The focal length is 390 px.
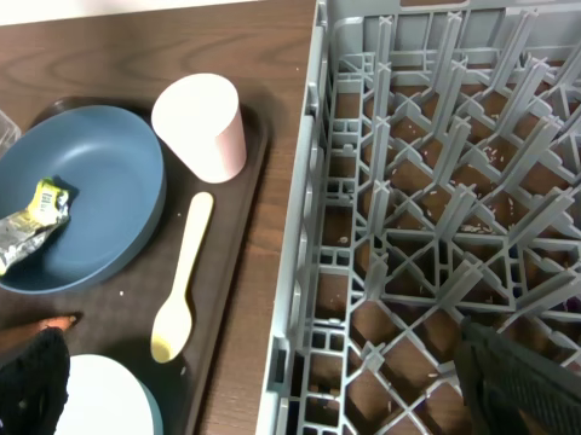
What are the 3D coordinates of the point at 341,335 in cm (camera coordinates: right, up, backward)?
(3.8, -8.9, -30.3)

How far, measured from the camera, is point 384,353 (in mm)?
298

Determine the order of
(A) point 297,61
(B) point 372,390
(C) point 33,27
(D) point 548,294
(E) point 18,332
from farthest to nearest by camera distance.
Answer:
(C) point 33,27 > (A) point 297,61 > (E) point 18,332 > (B) point 372,390 > (D) point 548,294

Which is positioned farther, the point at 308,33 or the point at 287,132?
the point at 308,33

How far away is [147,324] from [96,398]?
0.069m

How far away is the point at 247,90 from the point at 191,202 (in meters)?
0.154

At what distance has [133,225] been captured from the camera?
377 mm

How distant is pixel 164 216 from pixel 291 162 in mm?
137

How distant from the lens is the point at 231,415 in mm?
298

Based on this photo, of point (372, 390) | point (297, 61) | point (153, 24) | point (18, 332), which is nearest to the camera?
point (372, 390)

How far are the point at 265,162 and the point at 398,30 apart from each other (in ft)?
0.609

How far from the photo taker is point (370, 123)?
380 mm

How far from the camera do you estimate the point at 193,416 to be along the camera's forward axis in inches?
11.58

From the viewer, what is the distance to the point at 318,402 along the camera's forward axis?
28.9 cm

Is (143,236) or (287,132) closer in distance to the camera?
(143,236)

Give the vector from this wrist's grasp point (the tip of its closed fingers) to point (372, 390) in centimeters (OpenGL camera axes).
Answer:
(6.8, -9.3, -19.9)

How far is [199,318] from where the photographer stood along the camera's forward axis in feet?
1.088

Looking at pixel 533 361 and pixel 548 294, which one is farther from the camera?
pixel 548 294

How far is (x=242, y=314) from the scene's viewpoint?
0.331 meters

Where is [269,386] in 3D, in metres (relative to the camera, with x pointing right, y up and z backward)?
(-0.012, -0.093, -0.217)

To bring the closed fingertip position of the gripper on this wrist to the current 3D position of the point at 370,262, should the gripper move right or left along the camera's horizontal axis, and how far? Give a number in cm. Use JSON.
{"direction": "right", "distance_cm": 6.4}

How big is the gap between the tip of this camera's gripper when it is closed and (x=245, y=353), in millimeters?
236

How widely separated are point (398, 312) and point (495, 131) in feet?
0.608

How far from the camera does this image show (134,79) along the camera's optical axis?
0.477 metres

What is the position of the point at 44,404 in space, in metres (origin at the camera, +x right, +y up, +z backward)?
(-0.054, -0.041, -0.081)

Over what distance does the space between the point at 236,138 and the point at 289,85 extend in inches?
5.26

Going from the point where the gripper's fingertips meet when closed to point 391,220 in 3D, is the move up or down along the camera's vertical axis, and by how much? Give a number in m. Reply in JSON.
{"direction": "up", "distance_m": 0.032}
